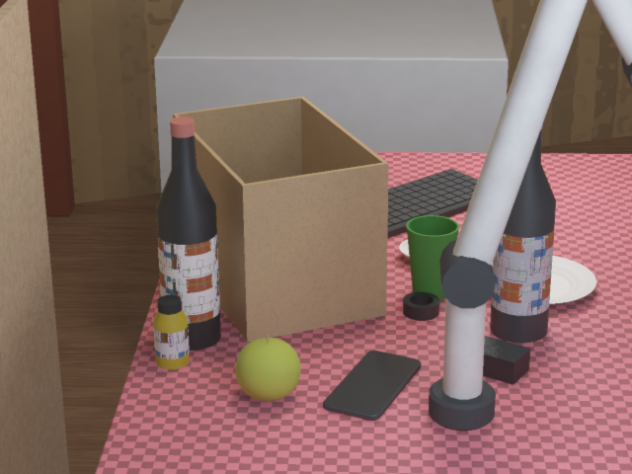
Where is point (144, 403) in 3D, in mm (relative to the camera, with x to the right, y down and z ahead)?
(-207, 201, 1736)

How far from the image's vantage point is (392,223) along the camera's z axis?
2190mm

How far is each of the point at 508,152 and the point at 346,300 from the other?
43.9 cm

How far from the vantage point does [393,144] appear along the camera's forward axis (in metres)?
3.038

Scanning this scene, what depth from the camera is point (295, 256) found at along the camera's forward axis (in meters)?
1.857

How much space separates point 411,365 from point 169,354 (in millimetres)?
304

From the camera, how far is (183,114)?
80.49 inches

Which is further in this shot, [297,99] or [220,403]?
[297,99]

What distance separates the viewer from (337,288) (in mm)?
1901

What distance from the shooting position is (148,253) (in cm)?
398.1

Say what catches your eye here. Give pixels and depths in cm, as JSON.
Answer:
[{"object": "phone", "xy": [372, 385], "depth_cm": 175.6}]

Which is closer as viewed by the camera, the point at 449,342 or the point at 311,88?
the point at 449,342

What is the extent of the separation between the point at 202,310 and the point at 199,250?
0.085 m

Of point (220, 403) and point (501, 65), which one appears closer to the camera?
point (220, 403)

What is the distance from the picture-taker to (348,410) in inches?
67.09

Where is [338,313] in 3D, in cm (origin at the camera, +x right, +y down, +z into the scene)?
(3.0, 10.2, 191.6)

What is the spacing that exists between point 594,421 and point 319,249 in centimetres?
42.0

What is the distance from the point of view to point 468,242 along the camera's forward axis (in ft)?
5.233
